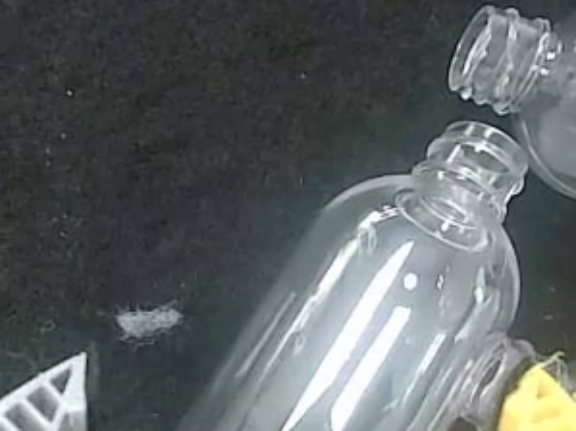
<question>How much further away from here is the surface at (2, 24) than the surface at (349, 314)? Round it. Answer in a sentence.</question>
<answer>The offset in depth of the surface at (2, 24) relative to the surface at (349, 314) is 0.04 m.</answer>
<question>The surface at (168, 58) — depth? Round it. Tell me briefly.</question>
<answer>The depth of the surface at (168, 58) is 0.19 m.</answer>
<question>is the surface at (176, 122) closer than 0.3 m to the camera</question>
<answer>yes</answer>
<question>Find the real distance, not the image one, between the surface at (2, 24) and the surface at (153, 97). Round it. Answer in a sentence.</question>
<answer>Taking depth into account, the surface at (2, 24) and the surface at (153, 97) are 0.04 m apart.</answer>
